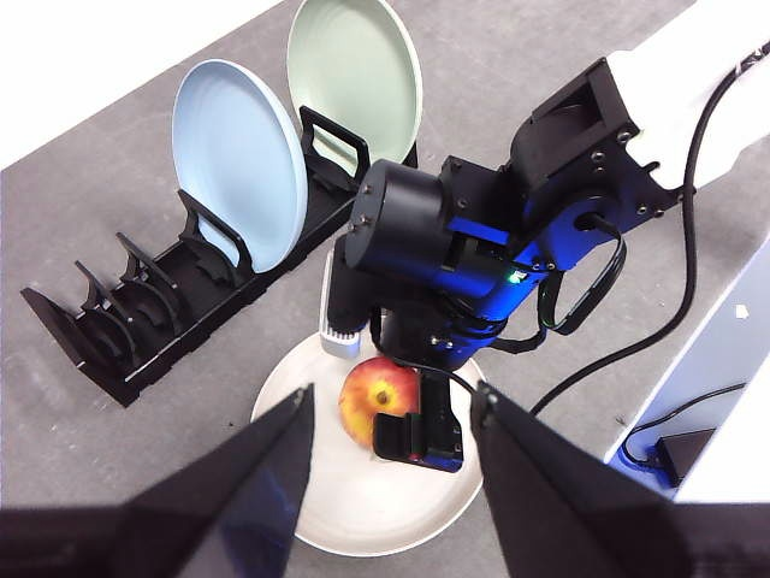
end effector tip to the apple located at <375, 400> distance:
295 mm
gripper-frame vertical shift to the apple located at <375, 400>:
156 mm down
